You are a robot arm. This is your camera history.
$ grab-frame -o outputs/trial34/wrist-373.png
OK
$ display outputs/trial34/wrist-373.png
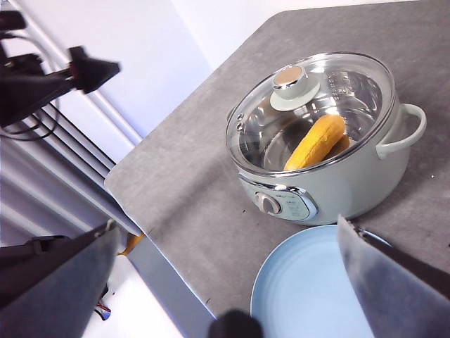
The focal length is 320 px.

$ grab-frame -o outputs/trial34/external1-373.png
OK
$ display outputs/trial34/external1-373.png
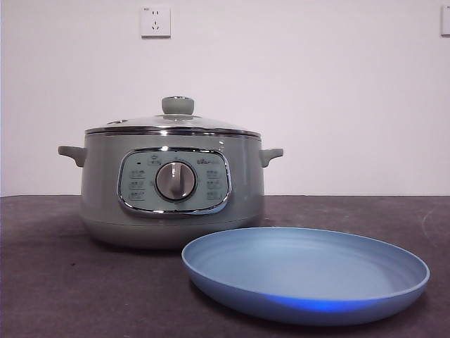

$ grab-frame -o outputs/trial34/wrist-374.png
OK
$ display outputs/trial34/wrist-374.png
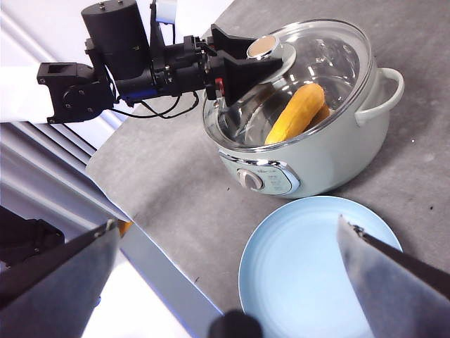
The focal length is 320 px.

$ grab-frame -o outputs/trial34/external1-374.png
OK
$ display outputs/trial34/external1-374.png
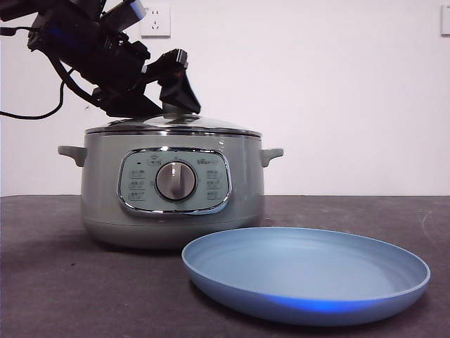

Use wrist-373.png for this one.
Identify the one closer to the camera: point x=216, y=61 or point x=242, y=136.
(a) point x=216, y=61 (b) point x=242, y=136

b

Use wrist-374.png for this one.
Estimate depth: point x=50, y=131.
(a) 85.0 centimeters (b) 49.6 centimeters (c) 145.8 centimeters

c

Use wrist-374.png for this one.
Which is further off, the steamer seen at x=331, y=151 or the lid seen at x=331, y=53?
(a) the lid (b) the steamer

a

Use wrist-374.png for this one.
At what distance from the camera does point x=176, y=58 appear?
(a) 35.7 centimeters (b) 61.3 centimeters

a

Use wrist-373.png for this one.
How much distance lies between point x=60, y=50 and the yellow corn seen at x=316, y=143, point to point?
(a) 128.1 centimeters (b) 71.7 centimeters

a

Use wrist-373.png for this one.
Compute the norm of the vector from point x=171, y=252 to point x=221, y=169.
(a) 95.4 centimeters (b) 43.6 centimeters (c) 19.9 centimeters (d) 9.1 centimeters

c

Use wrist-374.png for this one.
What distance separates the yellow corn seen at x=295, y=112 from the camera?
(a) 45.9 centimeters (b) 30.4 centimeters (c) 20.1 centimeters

a

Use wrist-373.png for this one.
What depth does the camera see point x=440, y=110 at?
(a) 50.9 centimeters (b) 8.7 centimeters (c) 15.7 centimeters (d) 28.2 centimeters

a

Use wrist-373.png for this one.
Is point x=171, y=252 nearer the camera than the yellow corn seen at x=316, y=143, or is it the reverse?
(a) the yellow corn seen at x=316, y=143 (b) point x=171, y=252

a

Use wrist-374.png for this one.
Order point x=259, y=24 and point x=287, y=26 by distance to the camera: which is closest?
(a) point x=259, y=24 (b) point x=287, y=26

b

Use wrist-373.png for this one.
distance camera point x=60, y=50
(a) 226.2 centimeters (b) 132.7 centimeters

b

